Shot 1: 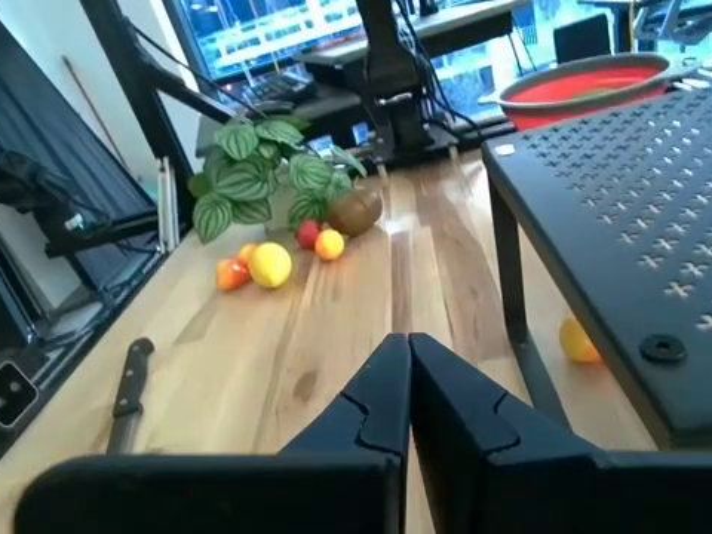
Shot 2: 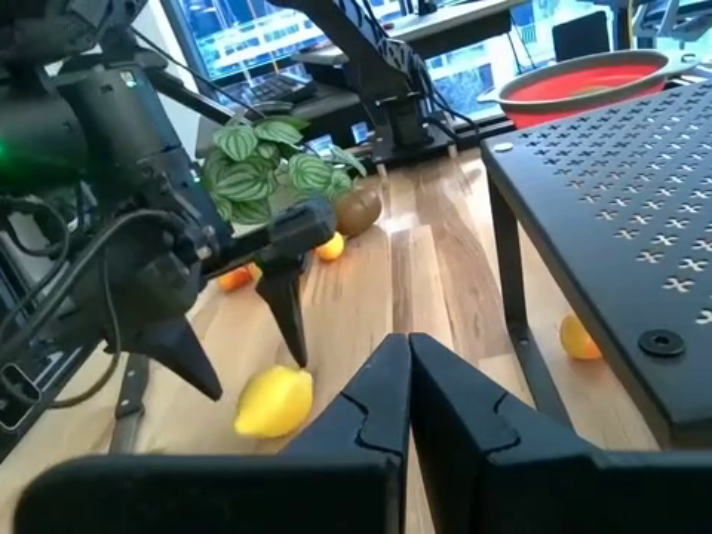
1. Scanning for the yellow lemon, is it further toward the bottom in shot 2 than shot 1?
Yes
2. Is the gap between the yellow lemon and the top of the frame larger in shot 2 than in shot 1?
Yes
